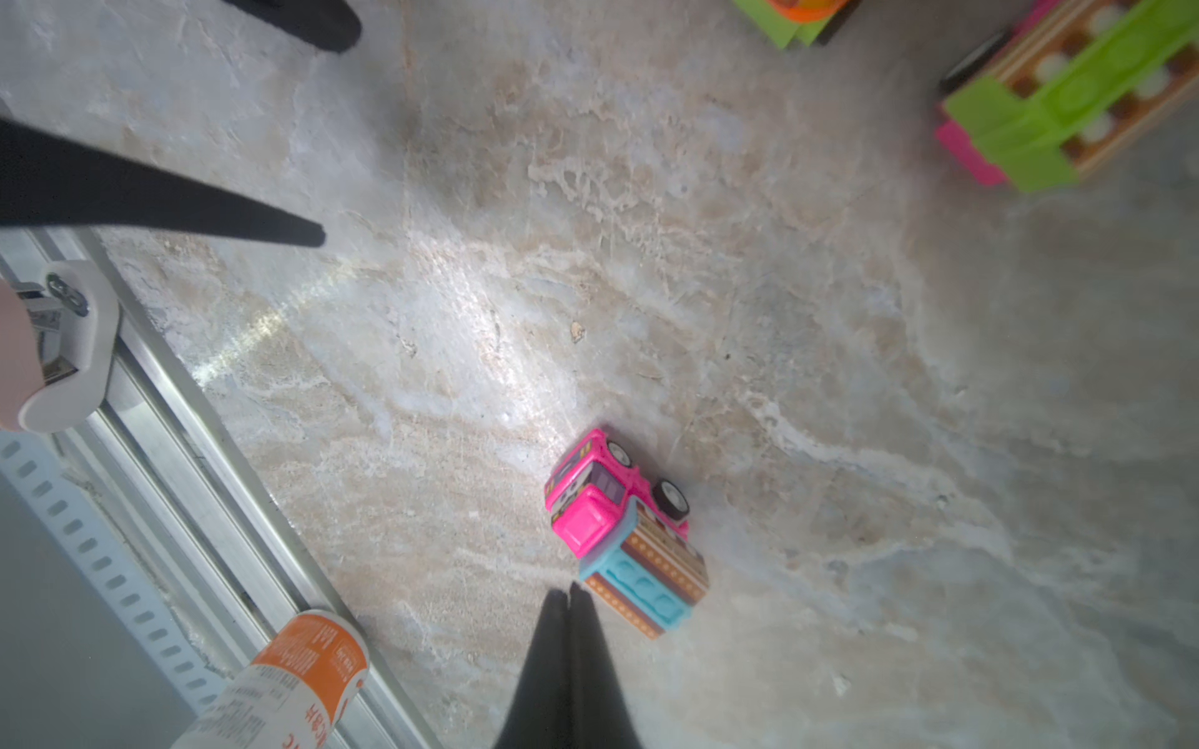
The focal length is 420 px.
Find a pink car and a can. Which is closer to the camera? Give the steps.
Pink car: at (593, 485), depth ≈ 12.1 cm
Can: at (285, 700), depth ≈ 16.0 cm
Comparison: 12.1 < 16.0
Answer: pink car
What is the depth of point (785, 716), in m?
0.16
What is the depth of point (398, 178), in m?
0.13
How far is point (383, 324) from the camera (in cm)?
14.8
